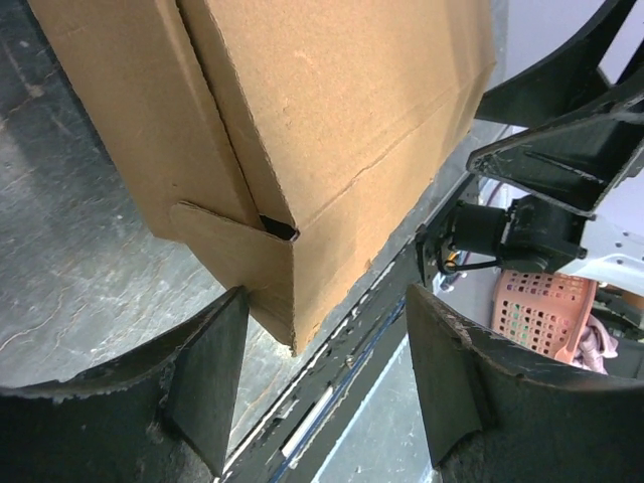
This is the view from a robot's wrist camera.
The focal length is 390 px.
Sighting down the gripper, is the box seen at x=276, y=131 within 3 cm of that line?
No
